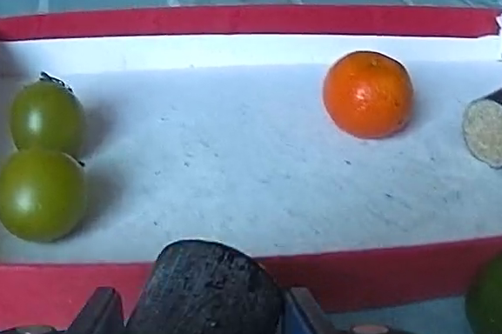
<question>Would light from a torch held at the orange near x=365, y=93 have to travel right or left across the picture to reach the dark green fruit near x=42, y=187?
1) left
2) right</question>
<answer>1) left</answer>
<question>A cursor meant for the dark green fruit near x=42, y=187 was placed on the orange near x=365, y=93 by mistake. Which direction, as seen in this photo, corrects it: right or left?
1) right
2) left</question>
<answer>2) left</answer>
